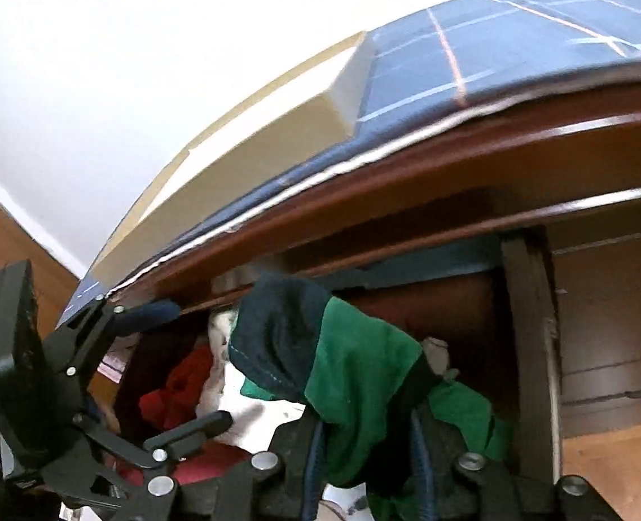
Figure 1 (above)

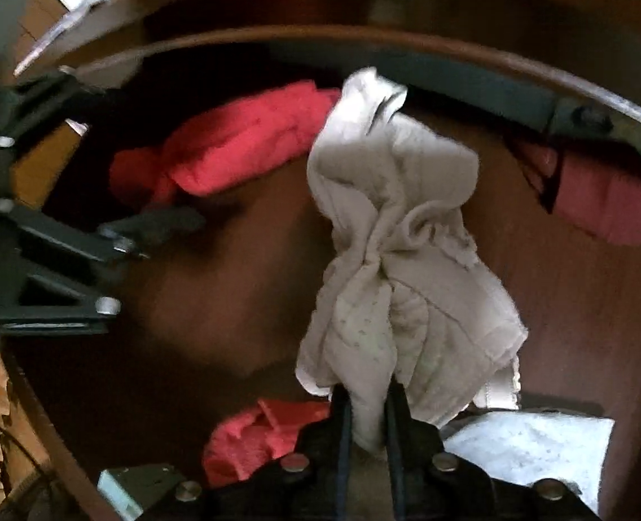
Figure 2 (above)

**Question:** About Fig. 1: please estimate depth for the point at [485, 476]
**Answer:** About 5.9 cm.

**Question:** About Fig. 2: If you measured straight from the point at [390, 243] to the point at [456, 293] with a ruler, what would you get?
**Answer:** About 3.1 cm.

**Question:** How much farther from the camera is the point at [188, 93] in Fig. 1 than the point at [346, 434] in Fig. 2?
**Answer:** 64.7 cm.

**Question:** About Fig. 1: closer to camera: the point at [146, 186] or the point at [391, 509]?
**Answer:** The point at [391, 509].

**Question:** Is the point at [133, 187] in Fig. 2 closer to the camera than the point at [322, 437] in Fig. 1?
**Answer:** No.

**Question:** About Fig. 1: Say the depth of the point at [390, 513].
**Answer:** About 9.3 cm.

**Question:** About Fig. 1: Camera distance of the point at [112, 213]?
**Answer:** About 114.3 cm.

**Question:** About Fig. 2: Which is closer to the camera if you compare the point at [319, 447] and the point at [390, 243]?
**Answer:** The point at [319, 447].

